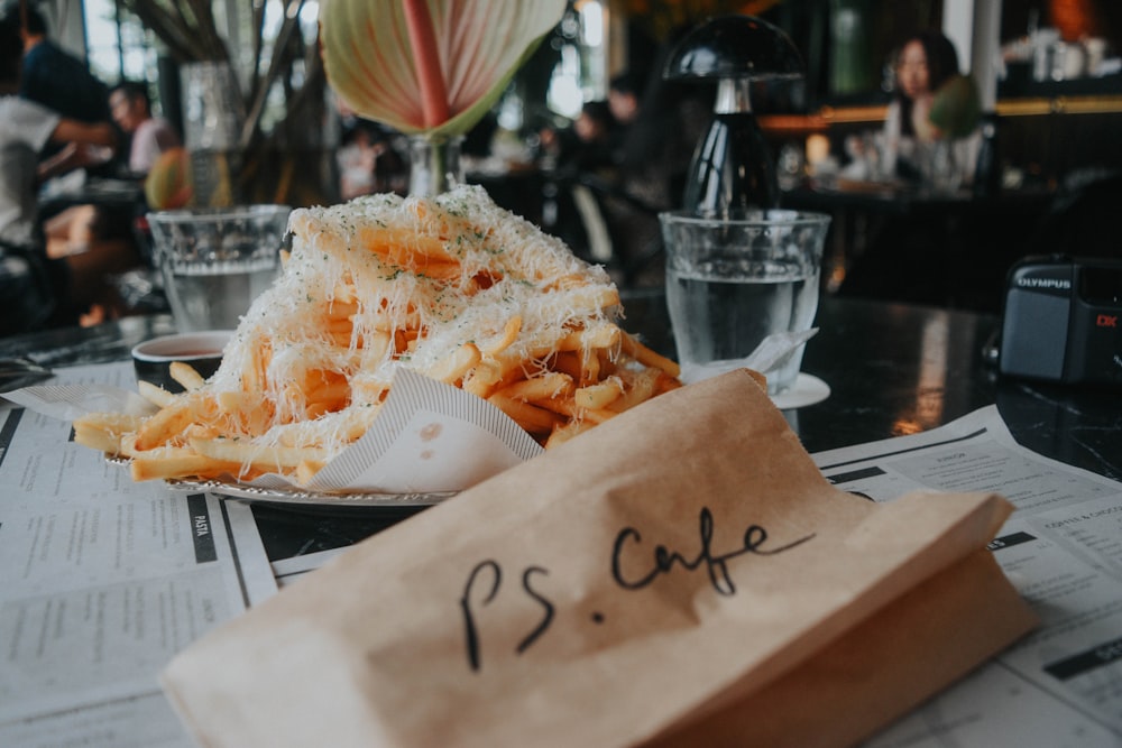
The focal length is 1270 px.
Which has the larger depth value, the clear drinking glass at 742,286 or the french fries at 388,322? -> The clear drinking glass.
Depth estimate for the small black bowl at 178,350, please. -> Around 633 millimetres.
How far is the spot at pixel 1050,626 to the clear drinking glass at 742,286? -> Around 259 millimetres.
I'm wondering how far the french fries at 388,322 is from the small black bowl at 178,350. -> Around 153 millimetres.
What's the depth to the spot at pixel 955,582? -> Around 421 millimetres.
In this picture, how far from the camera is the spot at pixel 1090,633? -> Around 433 millimetres.
